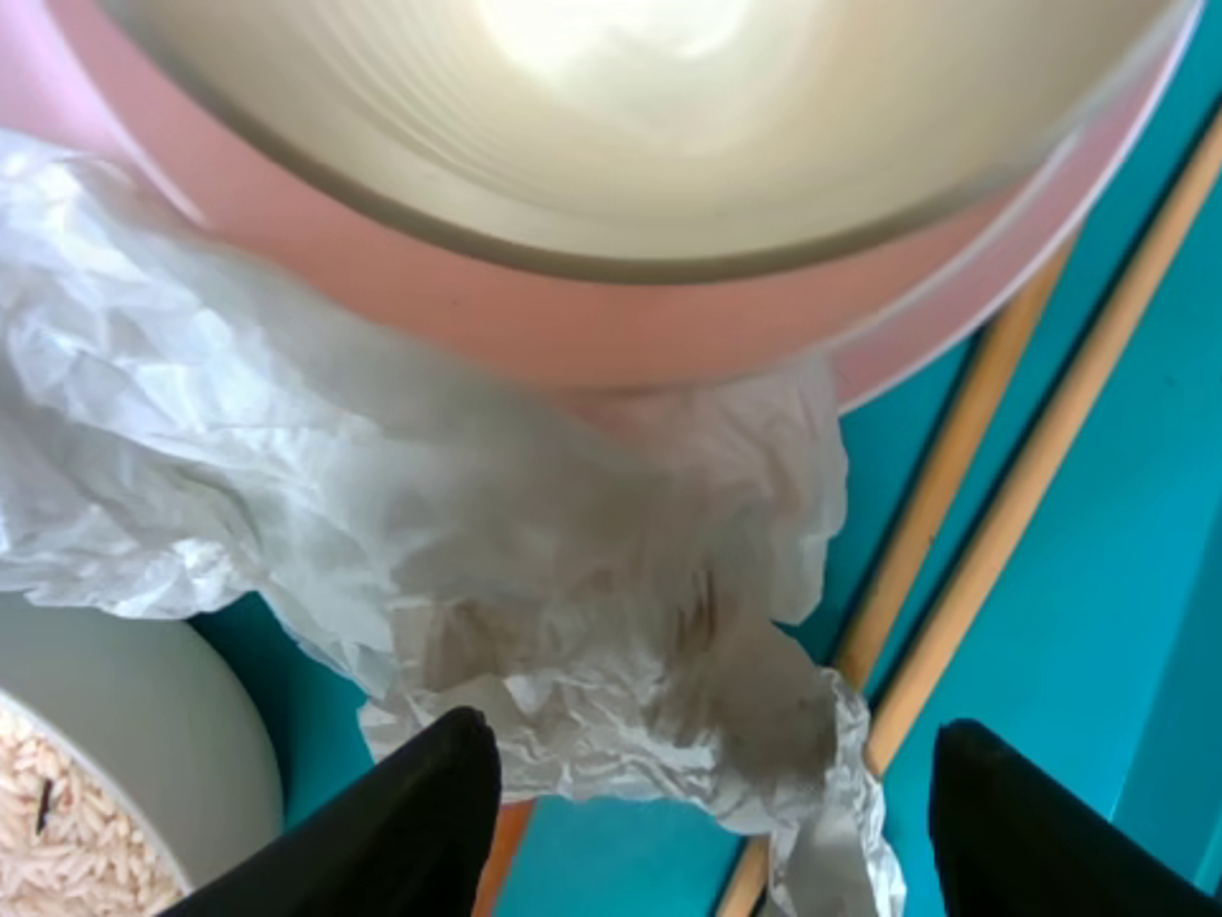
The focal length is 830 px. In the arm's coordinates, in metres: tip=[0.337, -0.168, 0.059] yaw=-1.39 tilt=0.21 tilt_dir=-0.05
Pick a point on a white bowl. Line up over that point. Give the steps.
White bowl: pixel (123, 686)
Going straight down, the gripper lands at: (707, 724)
Error right in the picture ≈ -0.088 m
Error up in the picture ≈ -0.008 m (measured parallel to the ground, though from here the point appears above the landing spot)
Picture right, in the arm's axes = (cos(yaw), sin(yaw)) = (cos(-1.39), sin(-1.39)) = (0.180, -0.984)
Picture up, in the arm's axes = (-sin(yaw), cos(yaw)) = (0.984, 0.180)
Move = error right × picture right + error up × picture up = -0.088 × (0.180, -0.984) + (-0.008) × (0.984, 0.180) = (-0.024, 0.085) m
Target = tip + move = (0.337, -0.168) + (-0.024, 0.085) = (0.313, -0.083) m
Length of the move = √((-0.024)² + 0.085²) = 0.088 m
Lined up already (within 0.02 m)? 0.088 ≥ 0.02, so no
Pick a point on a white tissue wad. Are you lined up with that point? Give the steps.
White tissue wad: pixel (187, 441)
Going straight down, the gripper lands at: (707, 724)
Error right in the picture ≈ -0.060 m
Error up in the picture ≈ 0.034 m
Picture right, in the arm's axes = (cos(yaw), sin(yaw)) = (cos(-1.39), sin(-1.39)) = (0.180, -0.984)
Picture up, in the arm's axes = (-sin(yaw), cos(yaw)) = (0.984, 0.180)
Move = error right × picture right + error up × picture up = -0.060 × (0.180, -0.984) + 0.034 × (0.984, 0.180) = (0.023, 0.065) m
Target = tip + move = (0.337, -0.168) + (0.023, 0.065) = (0.360, -0.103) m
Length of the move = √(0.023² + 0.065²) = 0.069 m
Lined up (within 0.02 m)? 0.069 ≥ 0.02, so no
